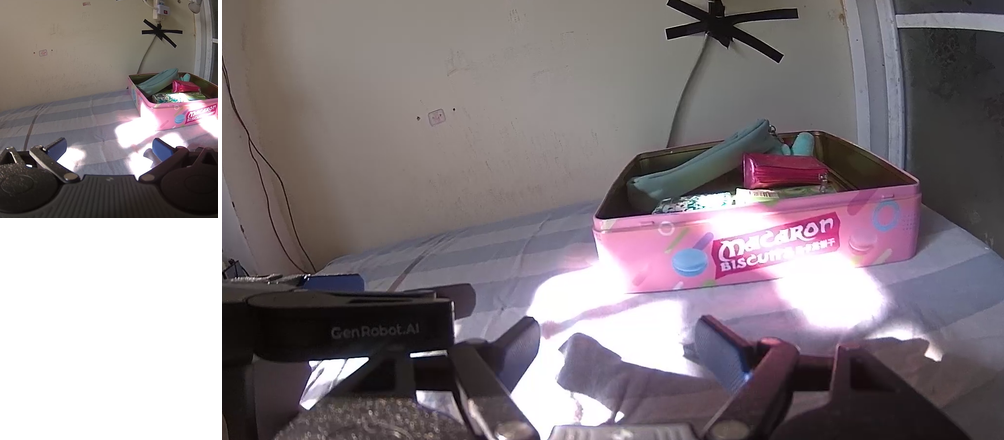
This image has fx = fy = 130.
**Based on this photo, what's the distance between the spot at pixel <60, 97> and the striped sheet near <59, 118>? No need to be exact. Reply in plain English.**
Around 18cm, point to point.

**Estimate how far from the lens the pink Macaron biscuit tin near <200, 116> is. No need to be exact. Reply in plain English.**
The camera is 28cm from the pink Macaron biscuit tin near <200, 116>.

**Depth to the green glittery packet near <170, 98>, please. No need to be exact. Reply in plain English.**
Around 33cm.

